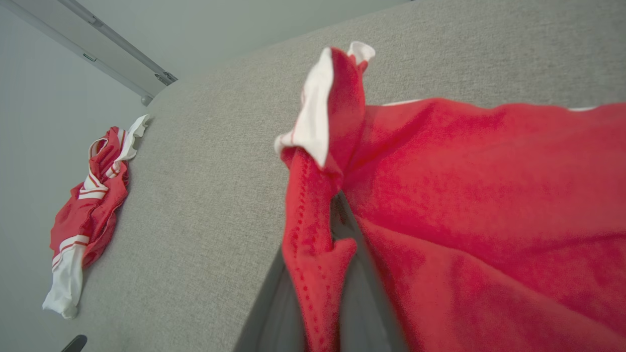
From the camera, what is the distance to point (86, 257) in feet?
1.035

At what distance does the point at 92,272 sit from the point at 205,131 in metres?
0.252

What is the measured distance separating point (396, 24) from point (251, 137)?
17.4 centimetres

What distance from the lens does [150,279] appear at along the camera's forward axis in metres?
0.243

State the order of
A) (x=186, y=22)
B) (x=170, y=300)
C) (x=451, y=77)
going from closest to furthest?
(x=451, y=77) < (x=170, y=300) < (x=186, y=22)

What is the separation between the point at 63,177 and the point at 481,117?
103.8cm

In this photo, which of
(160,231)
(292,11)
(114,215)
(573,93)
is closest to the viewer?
(573,93)

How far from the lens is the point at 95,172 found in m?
0.378

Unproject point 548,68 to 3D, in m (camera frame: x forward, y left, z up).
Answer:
(0.136, -0.137, 0.062)

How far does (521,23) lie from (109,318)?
46.1 centimetres

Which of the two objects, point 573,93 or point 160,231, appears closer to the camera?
point 573,93

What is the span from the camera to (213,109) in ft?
1.040

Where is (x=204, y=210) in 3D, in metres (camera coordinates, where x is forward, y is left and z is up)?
(0.238, 0.105, -0.033)

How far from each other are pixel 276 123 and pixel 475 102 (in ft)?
0.529

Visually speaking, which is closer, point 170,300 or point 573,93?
point 573,93

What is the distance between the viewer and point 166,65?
88.0cm

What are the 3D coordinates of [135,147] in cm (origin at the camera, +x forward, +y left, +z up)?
(41.8, 30.8, 5.0)

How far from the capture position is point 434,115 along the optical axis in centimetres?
13.5

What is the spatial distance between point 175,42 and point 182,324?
0.832 meters

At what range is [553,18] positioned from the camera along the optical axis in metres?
0.147

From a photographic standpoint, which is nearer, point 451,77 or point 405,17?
point 451,77

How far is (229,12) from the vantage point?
58.3cm

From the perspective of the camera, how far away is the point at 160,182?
30.8 centimetres
